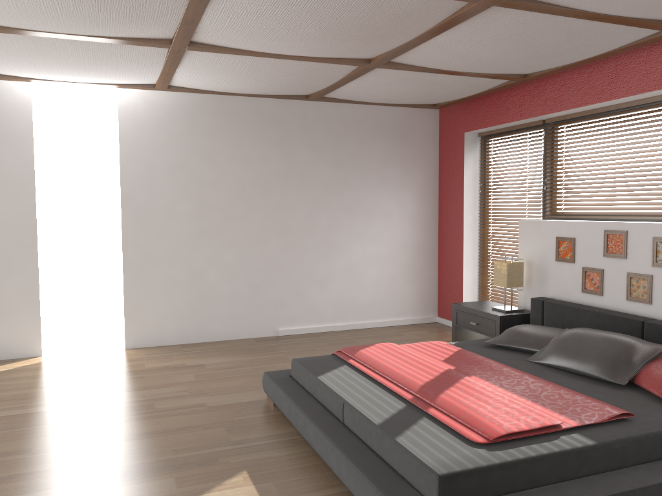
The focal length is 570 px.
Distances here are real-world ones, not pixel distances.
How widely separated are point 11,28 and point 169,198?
90.1 inches

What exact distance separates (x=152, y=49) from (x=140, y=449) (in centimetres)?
254

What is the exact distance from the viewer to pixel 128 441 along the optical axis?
3237 millimetres

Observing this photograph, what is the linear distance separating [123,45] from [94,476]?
2.60m

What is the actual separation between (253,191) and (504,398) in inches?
141

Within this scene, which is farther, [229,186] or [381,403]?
[229,186]

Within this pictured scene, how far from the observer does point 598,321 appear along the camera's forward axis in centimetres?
407

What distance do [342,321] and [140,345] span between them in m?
2.07

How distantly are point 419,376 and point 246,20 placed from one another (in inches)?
86.5

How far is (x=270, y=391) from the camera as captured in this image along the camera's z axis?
12.3ft

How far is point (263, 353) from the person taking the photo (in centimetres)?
520

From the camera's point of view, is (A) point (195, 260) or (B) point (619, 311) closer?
(B) point (619, 311)

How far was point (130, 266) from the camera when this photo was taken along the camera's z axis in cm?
537

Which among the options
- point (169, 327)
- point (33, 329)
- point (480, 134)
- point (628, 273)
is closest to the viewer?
point (628, 273)

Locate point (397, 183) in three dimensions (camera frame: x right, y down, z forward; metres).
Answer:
(0.73, -0.72, 6.32)

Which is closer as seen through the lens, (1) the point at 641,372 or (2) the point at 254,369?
(1) the point at 641,372

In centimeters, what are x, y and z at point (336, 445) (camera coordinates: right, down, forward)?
(3, 94, 271)

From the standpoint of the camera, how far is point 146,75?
4505 mm

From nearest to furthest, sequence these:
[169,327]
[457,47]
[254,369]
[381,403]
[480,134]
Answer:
[381,403], [457,47], [254,369], [169,327], [480,134]

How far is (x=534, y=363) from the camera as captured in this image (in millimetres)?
3662

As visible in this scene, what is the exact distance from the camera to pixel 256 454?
3.05 metres

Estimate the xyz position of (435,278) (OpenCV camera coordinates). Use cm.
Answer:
(120, 35, 657)

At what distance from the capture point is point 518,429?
2456 mm
